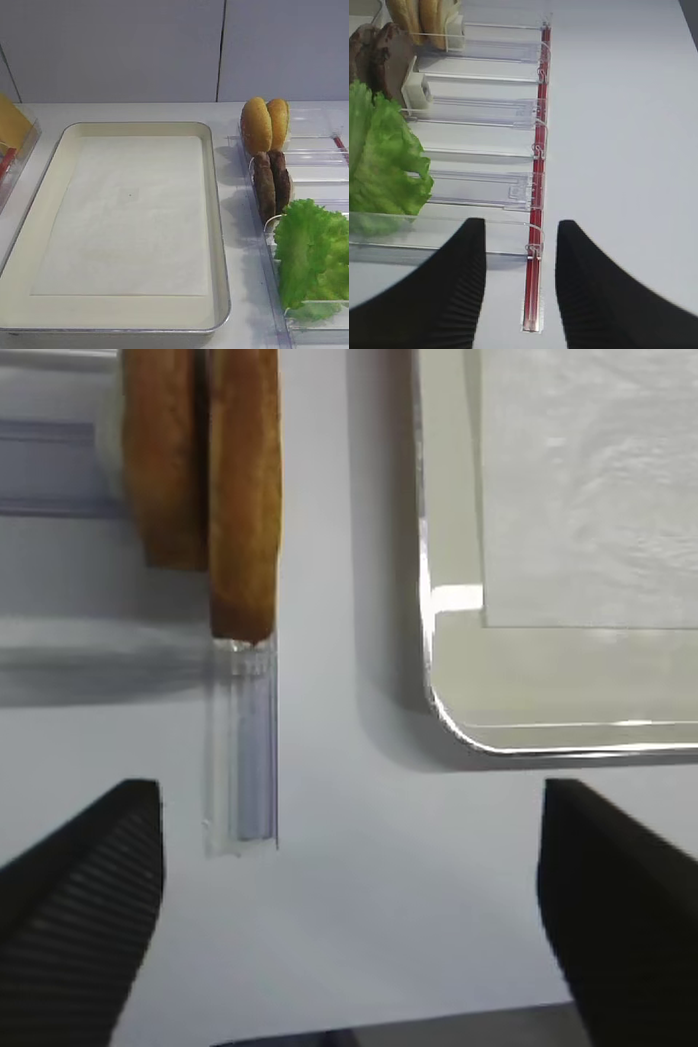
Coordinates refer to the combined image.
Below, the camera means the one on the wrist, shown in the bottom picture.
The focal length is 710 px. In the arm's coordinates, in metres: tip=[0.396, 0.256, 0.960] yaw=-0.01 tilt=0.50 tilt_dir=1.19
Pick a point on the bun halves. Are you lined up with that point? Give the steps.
Bun halves: pixel (240, 480)
Spot straight below the gripper: (271, 774)
Error right in the picture ≈ -0.017 m
Error up in the picture ≈ 0.079 m
Picture right, in the arm's axes = (cos(yaw), sin(yaw)) = (cos(-0.01), sin(-0.01)) = (1.000, -0.010)
Picture up, in the arm's axes = (-sin(yaw), cos(yaw)) = (0.010, 1.000)
Move = error right × picture right + error up × picture up = -0.017 × (1.000, -0.010) + 0.079 × (0.010, 1.000) = (-0.016, 0.079) m
Goal = tip + move = (0.396, 0.256) + (-0.016, 0.079) = (0.380, 0.335) m
Length of the move = √((-0.016)² + 0.079²) = 0.081 m
Lined up (within 0.02 m)? 0.081 ≥ 0.02, so no
